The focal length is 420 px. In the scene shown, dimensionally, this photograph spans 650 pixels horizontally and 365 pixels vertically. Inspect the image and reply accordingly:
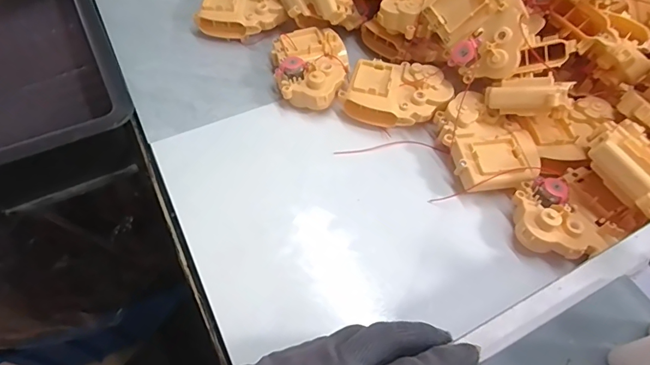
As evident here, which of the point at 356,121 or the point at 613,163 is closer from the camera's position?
the point at 613,163

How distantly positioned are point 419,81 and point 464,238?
0.152 meters

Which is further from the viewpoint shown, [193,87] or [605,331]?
[193,87]

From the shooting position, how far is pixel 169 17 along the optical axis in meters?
0.483

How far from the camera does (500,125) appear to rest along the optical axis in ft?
1.274

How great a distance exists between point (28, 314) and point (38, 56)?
0.333 meters

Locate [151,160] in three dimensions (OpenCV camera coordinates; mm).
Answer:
(-158, -20, 386)

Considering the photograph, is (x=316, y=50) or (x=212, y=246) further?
(x=316, y=50)

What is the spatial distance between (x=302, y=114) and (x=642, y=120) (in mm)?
292

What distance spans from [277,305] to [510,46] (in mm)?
290

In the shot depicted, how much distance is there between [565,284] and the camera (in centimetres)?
26.2

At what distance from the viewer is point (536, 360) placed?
0.228 meters

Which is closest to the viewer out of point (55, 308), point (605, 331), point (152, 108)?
point (605, 331)

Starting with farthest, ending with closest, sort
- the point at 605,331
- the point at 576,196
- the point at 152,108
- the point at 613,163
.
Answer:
the point at 152,108 > the point at 576,196 > the point at 613,163 > the point at 605,331

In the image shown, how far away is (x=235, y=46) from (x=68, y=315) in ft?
1.408

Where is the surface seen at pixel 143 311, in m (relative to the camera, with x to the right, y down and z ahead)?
(-0.308, 0.219, 0.717)

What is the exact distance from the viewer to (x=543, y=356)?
0.752ft

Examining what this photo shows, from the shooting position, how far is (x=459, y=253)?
1.137 ft

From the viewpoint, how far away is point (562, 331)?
238 mm

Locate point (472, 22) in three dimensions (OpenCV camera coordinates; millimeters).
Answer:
(130, -141, 373)

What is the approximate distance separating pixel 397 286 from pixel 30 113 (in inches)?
18.20

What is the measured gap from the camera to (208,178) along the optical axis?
0.373 m

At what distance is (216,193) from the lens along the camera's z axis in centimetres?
36.6
